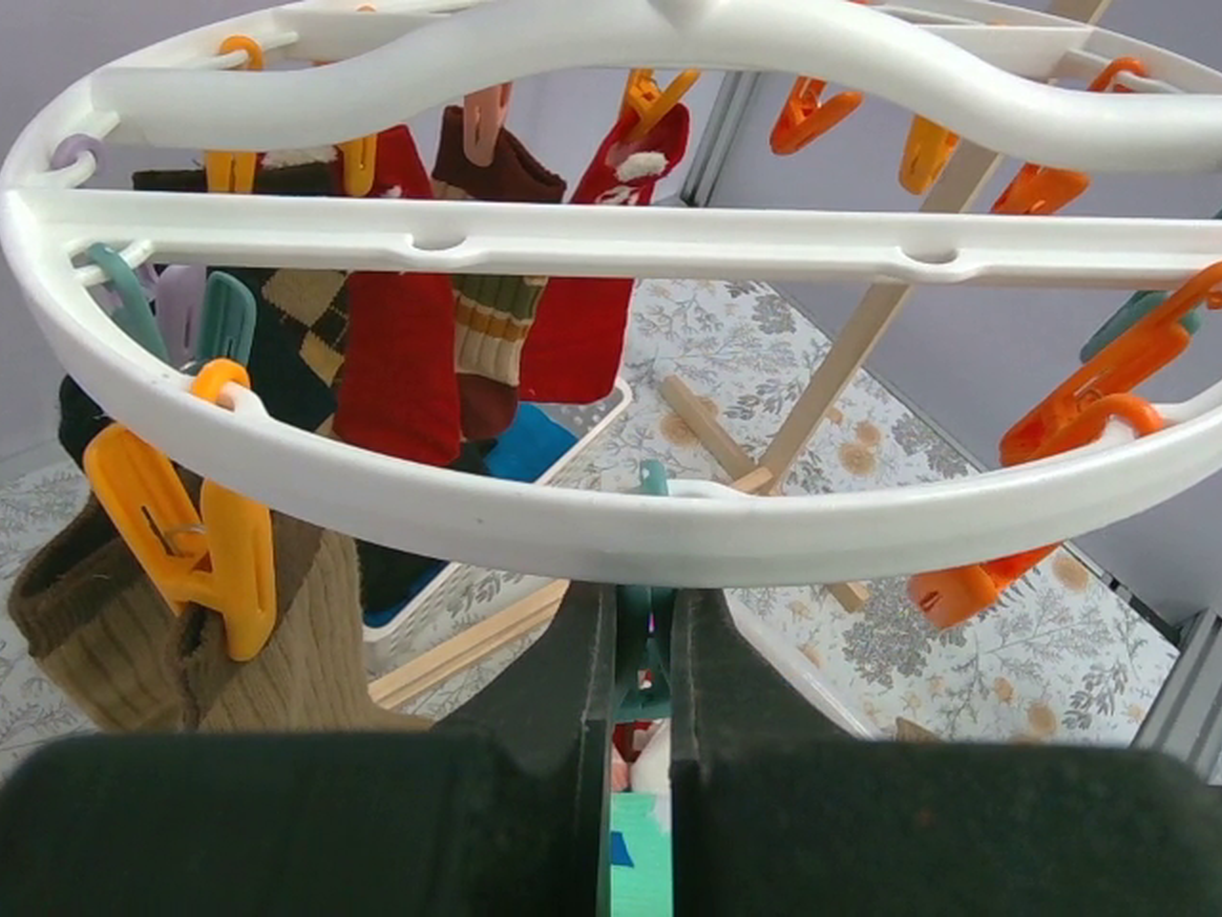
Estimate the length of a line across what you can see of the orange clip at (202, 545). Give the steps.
Physical span ~ 5.0 cm
Edge pixels: (86, 453), (273, 602)
Span in the image = sqrt((273 - 86)**2 + (602 - 453)**2) = 239 px
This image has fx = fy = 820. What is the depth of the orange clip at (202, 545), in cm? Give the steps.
Distance from the camera = focal length * physical span / span in the image = 820 * 5.0 / 239 = 17.2 cm
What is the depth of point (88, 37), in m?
0.446
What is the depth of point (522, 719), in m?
0.077
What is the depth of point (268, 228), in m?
0.160
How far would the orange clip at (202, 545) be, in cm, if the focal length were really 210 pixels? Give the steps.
Distance from the camera = focal length * physical span / span in the image = 210 * 5.0 / 239 = 4.4 cm
